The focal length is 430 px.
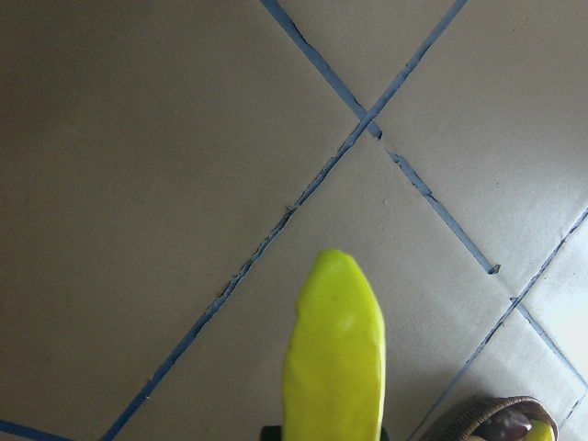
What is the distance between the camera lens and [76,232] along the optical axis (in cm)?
32.1

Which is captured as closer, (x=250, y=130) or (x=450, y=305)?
(x=250, y=130)

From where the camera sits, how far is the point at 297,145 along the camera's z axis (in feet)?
1.24

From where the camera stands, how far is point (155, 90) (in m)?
0.31

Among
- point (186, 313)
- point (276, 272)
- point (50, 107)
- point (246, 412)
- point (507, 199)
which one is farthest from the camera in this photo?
point (507, 199)

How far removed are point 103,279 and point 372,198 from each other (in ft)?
0.86

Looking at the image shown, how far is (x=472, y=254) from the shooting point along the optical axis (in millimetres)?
539

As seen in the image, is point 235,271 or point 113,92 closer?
point 113,92

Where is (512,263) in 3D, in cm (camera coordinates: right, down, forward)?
(29.7, 5.5, 58.3)

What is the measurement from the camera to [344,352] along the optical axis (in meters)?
0.17

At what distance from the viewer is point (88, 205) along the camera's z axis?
318 mm

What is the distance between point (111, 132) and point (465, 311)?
19.03 inches

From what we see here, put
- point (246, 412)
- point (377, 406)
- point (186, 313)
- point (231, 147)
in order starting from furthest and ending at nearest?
point (246, 412) → point (186, 313) → point (231, 147) → point (377, 406)

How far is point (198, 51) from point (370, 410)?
0.27 meters

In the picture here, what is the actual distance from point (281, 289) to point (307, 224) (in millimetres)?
71

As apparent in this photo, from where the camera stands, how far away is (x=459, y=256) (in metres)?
0.53

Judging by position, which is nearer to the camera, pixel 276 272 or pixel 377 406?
pixel 377 406

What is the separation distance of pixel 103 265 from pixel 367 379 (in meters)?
0.25

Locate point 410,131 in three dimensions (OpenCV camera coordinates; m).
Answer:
(0.117, -0.092, 0.430)

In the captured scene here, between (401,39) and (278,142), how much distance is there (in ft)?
0.49

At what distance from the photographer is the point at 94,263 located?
334mm

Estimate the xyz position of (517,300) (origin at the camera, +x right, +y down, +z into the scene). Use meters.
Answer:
(0.325, 0.113, 0.621)

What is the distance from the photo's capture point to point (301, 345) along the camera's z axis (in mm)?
174
